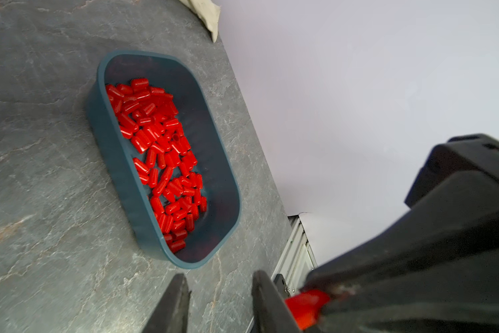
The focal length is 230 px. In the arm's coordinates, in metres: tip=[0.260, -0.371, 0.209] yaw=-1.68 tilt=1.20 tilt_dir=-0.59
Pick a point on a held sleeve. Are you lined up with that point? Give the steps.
Held sleeve: at (305, 305)
Going straight down, the gripper lands at: (55, 289)
Offset right in the image: about 0.018 m
Offset up in the image: about -0.006 m
Image right, in the arm's axes = (cos(yaw), sin(yaw)) = (cos(-1.68), sin(-1.68)) = (-0.109, -0.994)
Image up, in the arm's axes = (-sin(yaw), cos(yaw)) = (0.994, -0.109)
Move = offset right * image right + offset up * image up = 0.018 * (-0.109, -0.994) + (-0.006) * (0.994, -0.109) = (-0.008, -0.017) m
New position = tip + move = (0.260, -0.371) + (-0.008, -0.017) = (0.252, -0.388) m
Length of the move = sqrt((-0.008)^2 + (-0.017)^2) = 0.019 m
Lined up (within 0.02 m)? 0.019 < 0.02, so yes
